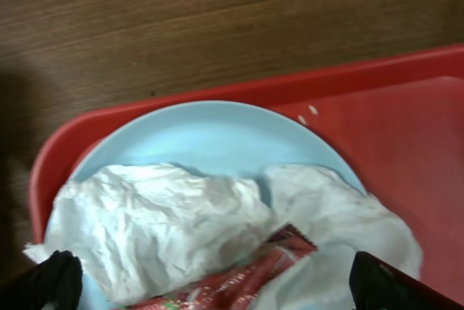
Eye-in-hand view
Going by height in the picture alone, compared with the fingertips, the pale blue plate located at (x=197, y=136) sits higher.
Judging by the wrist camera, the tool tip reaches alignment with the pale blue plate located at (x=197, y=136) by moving up.
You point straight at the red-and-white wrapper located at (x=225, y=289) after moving 0.5 centimeters right and 3.9 centimeters down.
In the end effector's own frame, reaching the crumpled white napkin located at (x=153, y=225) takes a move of 3.4 centimeters left, 3.1 centimeters down and 6.1 centimeters forward.
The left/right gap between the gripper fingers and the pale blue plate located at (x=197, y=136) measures 1.0 centimeters left.
